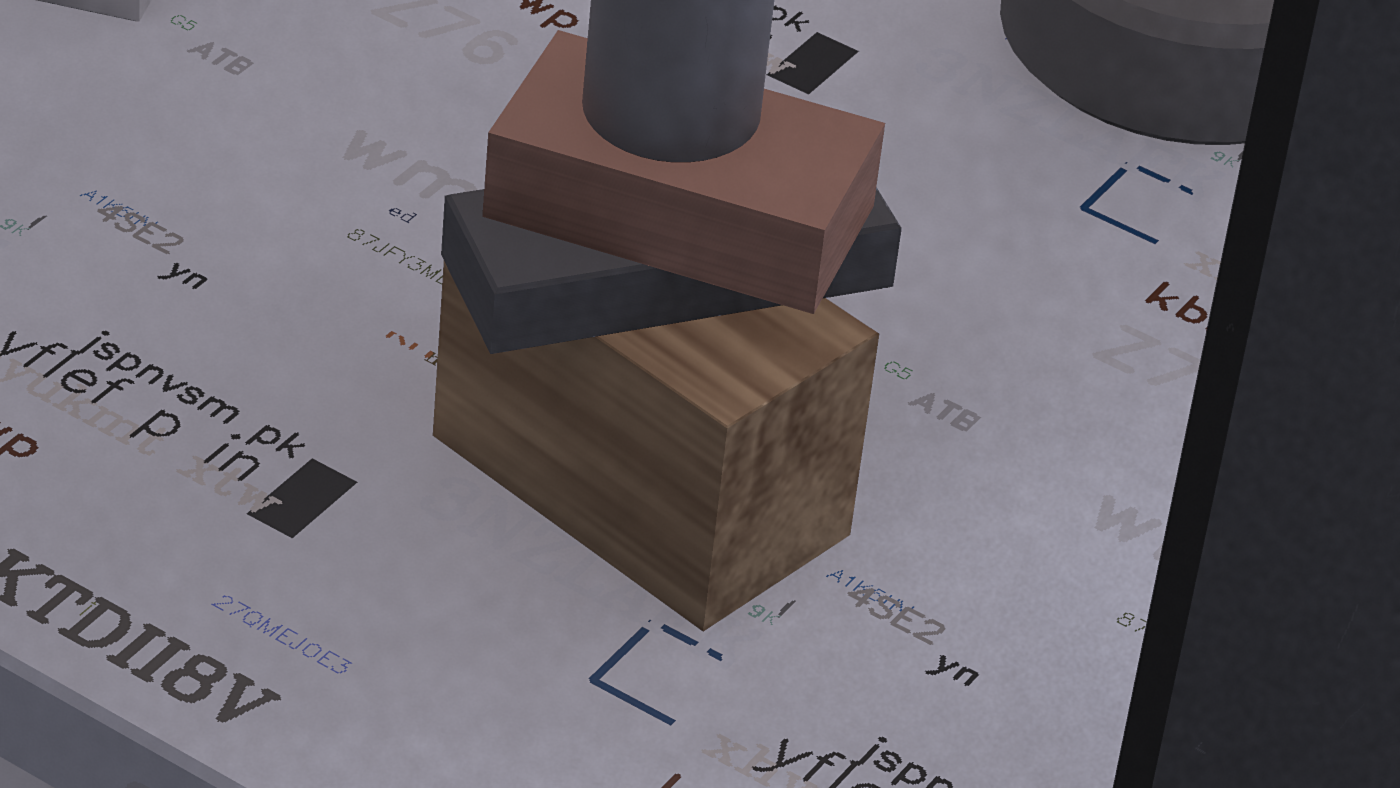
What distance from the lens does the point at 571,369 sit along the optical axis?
925 mm

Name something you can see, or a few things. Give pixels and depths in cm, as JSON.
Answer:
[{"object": "block", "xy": [690, 212], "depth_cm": 89.4}]

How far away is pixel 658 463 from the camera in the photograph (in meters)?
0.918

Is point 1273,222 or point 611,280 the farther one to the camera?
point 611,280

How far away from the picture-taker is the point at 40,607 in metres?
0.922

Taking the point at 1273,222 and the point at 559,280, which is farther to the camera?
the point at 559,280

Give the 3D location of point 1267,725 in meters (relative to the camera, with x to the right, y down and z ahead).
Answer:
(0.082, 0.048, 0.659)

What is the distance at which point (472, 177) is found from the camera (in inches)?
40.97

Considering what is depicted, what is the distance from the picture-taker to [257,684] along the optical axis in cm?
91.0

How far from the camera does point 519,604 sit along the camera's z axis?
934 mm

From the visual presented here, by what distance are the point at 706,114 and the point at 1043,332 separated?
152 millimetres

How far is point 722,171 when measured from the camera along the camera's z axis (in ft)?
2.939

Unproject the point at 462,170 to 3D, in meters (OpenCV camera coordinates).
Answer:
(-0.054, -0.051, 1.042)

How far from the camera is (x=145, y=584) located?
92.9cm

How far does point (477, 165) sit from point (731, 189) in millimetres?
163

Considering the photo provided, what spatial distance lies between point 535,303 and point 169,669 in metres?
0.104

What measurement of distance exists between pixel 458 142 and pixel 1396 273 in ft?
1.537

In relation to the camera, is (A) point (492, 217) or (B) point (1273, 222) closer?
(B) point (1273, 222)
